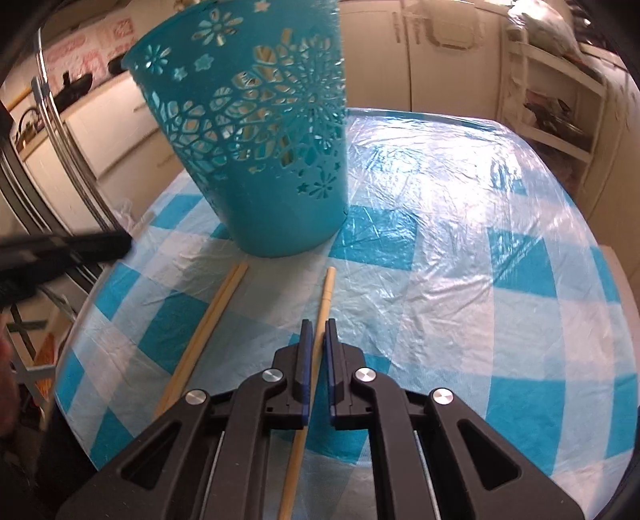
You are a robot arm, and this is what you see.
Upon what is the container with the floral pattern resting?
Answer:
On the covered table
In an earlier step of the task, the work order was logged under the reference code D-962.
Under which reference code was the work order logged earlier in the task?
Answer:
The work order was logged under the reference code D-962.
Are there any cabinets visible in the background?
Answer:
Yes, there are.
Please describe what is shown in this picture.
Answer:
A black two-fingered gripper is positioned over a table with a blue and white checked plastic cover, on which stand a teal cut-out basket and thin wooden sticks, with a kitchen in the background.
What is the depth value of the teal cut-out basket @ (256, 132)? Roughly is fine.
Answer:
about 9 centimeters
